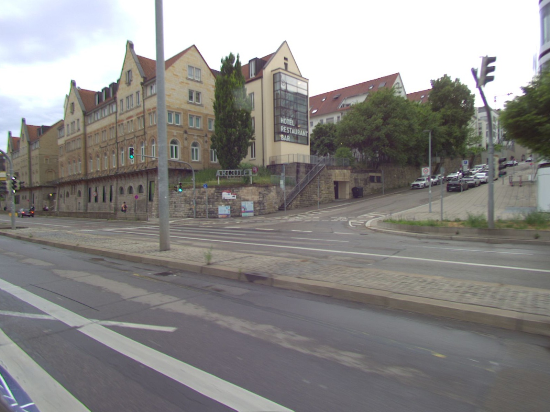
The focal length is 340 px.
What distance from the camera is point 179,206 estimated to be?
36.2m

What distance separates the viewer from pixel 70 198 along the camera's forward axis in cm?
5759

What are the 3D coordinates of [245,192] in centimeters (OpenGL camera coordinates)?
(-275, 129, -3249)

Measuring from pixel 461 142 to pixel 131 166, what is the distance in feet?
219

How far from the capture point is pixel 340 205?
38.2 meters

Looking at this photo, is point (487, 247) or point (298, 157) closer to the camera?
point (487, 247)

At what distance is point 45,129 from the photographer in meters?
76.9

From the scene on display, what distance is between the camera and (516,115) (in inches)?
561

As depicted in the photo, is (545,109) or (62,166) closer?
(545,109)

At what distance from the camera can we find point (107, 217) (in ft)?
128

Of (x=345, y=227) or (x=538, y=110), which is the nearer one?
(x=538, y=110)

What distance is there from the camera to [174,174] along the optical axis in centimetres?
3982

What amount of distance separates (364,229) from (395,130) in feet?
113

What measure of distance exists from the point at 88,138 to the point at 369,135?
43.4 m

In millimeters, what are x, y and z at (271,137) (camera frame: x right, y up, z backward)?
(-421, 8147, -42178)

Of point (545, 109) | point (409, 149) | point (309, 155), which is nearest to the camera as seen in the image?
point (545, 109)

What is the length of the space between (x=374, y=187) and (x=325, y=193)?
12.1m

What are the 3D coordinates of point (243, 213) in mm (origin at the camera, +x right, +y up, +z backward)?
(-2969, -719, -32181)

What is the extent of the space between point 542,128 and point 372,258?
9.70m

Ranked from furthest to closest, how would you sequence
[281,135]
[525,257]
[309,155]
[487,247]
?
1. [309,155]
2. [281,135]
3. [487,247]
4. [525,257]

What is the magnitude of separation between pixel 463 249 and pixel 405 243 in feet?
7.27

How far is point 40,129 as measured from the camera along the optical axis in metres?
78.6

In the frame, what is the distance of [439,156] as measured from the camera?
7289 centimetres
